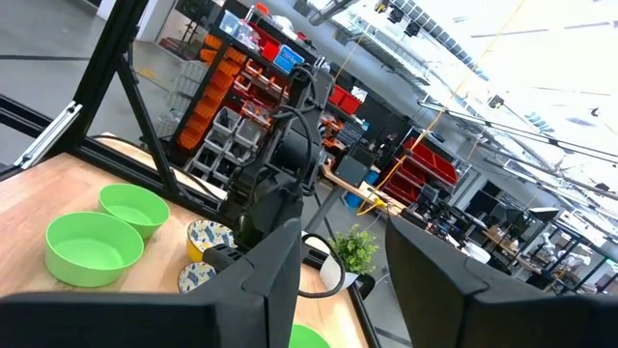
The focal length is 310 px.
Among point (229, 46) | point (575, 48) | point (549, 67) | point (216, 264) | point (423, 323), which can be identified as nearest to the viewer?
point (423, 323)

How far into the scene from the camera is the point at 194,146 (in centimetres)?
253.0

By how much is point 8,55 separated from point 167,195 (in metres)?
3.085

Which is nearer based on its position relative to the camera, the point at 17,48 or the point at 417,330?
the point at 417,330

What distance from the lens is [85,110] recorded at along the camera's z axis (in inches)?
24.26

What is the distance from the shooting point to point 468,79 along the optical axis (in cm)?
470.9

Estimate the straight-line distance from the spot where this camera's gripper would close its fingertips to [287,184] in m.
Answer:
0.299

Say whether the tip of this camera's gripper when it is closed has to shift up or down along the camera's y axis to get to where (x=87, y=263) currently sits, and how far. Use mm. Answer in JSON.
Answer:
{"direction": "down", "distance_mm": 107}

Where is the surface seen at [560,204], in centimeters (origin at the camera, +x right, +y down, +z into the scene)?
(411.8, 47.0, 508.6)

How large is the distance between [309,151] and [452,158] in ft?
17.551

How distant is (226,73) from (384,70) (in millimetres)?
3349

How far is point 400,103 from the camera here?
516.1 cm

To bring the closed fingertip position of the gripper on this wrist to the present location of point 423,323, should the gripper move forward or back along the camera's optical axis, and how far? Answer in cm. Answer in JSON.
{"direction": "back", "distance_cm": 3.2}

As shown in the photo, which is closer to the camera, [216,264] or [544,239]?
[216,264]

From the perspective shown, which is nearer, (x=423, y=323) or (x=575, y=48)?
(x=423, y=323)

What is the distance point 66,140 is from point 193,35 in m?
4.476

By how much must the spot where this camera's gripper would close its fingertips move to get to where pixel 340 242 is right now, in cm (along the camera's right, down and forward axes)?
(6.3, 14.3, 65.4)

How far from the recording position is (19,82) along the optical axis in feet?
7.876

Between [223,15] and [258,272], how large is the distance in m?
2.937

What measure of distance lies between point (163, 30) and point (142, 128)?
4707mm

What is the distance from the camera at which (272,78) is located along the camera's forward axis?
2.377 meters

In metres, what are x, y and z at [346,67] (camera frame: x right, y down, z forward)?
(0.588, -1.775, 5.105)

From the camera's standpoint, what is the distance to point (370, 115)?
4.982m

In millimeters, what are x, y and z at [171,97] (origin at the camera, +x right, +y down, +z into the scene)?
(-1217, -689, 2727)

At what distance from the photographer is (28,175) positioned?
52.5 centimetres

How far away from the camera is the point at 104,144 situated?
713 mm

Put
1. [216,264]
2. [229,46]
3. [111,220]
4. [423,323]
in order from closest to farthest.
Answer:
[423,323], [216,264], [111,220], [229,46]
